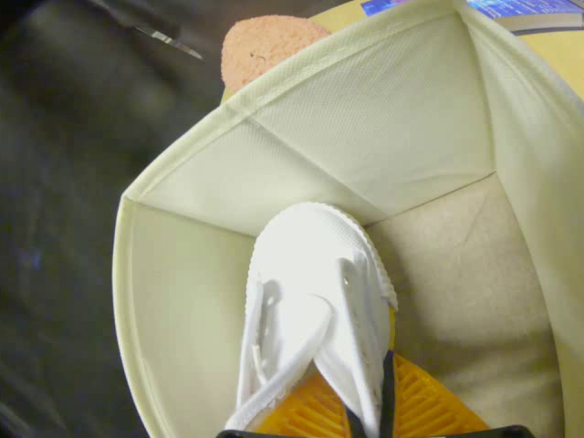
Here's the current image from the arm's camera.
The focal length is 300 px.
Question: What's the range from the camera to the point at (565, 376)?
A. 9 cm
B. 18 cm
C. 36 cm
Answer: A.

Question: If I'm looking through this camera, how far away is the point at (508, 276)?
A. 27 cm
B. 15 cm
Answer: B.

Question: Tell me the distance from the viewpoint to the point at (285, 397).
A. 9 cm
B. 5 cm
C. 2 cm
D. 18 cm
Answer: A.

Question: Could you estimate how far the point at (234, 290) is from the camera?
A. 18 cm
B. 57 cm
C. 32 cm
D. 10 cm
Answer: A.

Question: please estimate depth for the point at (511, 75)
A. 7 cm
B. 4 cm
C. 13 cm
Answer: A.

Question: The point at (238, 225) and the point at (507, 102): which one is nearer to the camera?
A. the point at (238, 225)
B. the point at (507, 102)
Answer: B.

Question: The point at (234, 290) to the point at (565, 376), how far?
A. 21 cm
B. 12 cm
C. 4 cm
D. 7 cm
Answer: A.

